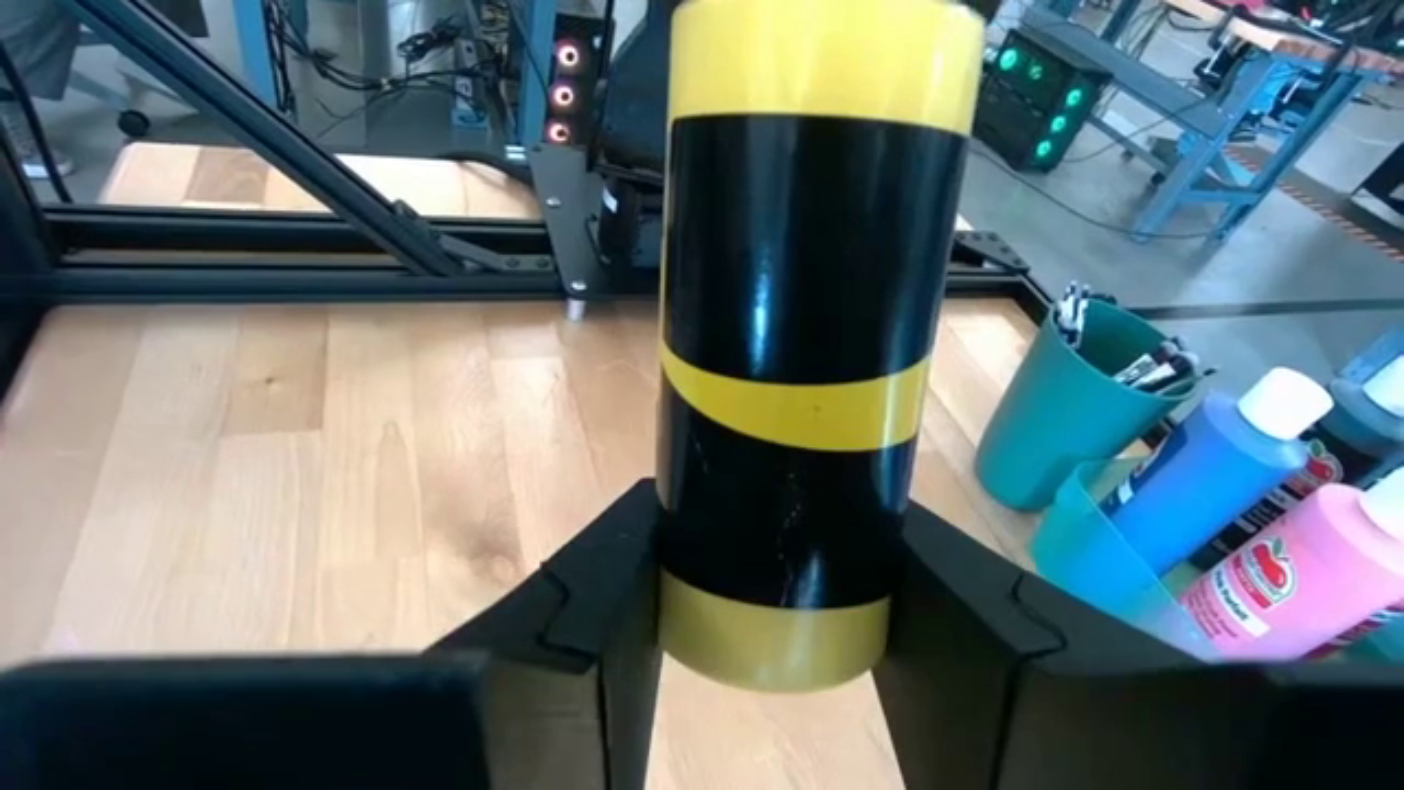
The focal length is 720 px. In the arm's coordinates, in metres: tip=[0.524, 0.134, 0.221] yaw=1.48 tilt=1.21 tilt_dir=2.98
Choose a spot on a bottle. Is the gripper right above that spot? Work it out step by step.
Bottle: pixel (810, 330)
Where the gripper would land: (767, 512)
Gap right in the image ≈ -0.007 m (measured parallel to the ground, though from here the point appears right of the landing spot)
Gap up in the image ≈ -0.011 m (measured parallel to the ground, though from here the point appears above the landing spot)
Image right, in the arm's axes = (cos(yaw), sin(yaw)) = (cos(1.48), sin(1.48)) = (0.091, 0.996)
Image up, in the arm's axes = (-sin(yaw), cos(yaw)) = (-0.996, 0.091)
Move = gap right × image right + gap up × image up = -0.007 × (0.091, 0.996) + (-0.011) × (-0.996, 0.091) = (0.010, -0.008) m
Target = tip + move = (0.524, 0.134) + (0.010, -0.008) = (0.534, 0.126) m
Distance to move = √(0.010² + (-0.008)²) = 0.013 m
Lined up (within 0.02 m)? 0.013 < 0.02, so yes
